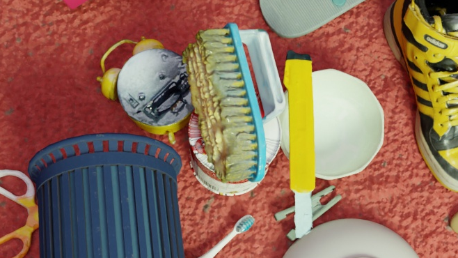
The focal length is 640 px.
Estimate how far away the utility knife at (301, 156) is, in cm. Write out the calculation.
Edge pixels: (296, 52), (303, 236)
True size across the view ≈ 18.4 cm
Size in the image = sqrt((303 - 296)^2 + (236 - 52)^2) = 184 px
Depth = focal length * true size / size in the image = 640 * 18.4 / 184 = 64.0 cm
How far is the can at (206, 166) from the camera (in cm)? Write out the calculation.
Edge pixels: (188, 140), (280, 140)
True size across the view ≈ 9.3 cm
Size in the image = 280 - 188 = 92 px
Depth = focal length * true size / size in the image = 640 * 9.3 / 92 = 64.7 cm
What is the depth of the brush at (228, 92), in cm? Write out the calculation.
Edge pixels: (219, 28), (260, 181)
True size across the view ≈ 14.0 cm
Size in the image = sqrt((260 - 219)^2 + (181 - 28)^2) = 158 px
Depth = focal length * true size / size in the image = 640 * 14.0 / 158 = 56.7 cm
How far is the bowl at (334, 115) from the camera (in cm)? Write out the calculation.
Edge pixels: (331, 68), (331, 179)
True size across the view ≈ 12.0 cm
Size in the image = 179 - 68 = 111 px
Depth = focal length * true size / size in the image = 640 * 12.0 / 111 = 69.2 cm
